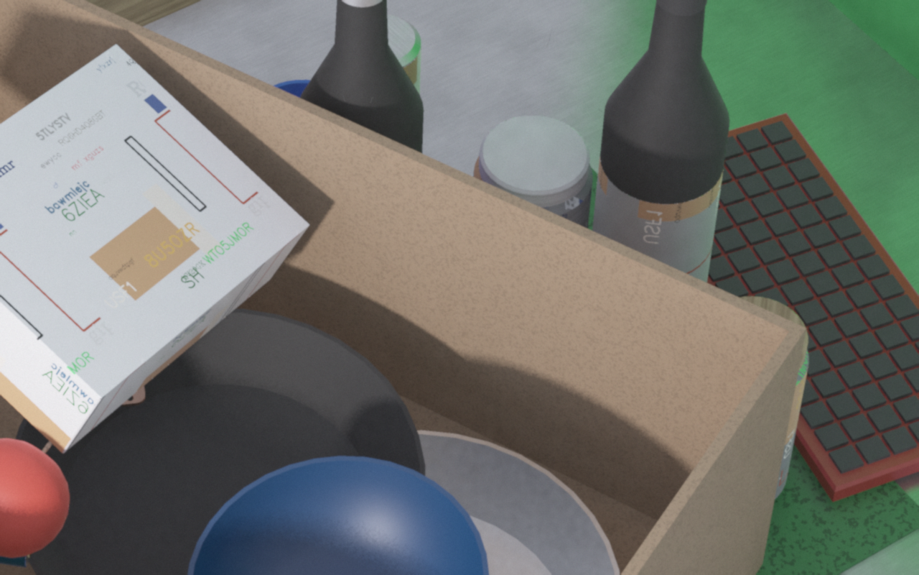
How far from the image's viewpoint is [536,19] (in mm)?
2090

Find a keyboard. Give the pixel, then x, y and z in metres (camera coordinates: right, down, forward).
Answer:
(836,296), at (0.245, 0.006, 1.900)

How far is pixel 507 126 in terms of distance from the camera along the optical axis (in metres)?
1.832

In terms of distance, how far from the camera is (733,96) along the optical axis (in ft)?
6.710

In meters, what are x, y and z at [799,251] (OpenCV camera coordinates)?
(0.224, -0.023, 1.926)

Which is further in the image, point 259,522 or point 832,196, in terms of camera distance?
point 832,196

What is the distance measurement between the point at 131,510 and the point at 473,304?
23.7 centimetres

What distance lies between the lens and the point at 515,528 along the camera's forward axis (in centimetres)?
177.4

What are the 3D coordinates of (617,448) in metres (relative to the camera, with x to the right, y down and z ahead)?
(0.095, 0.097, 1.766)

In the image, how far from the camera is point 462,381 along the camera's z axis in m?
1.805

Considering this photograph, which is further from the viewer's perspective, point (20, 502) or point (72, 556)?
point (72, 556)

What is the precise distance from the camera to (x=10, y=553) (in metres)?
1.592

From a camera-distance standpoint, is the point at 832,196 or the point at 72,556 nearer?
the point at 72,556

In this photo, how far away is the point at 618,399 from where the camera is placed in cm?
173.4

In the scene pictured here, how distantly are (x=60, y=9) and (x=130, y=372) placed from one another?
285mm

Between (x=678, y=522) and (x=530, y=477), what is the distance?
0.795ft

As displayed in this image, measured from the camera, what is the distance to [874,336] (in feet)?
6.176

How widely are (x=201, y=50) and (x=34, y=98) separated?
0.230 meters
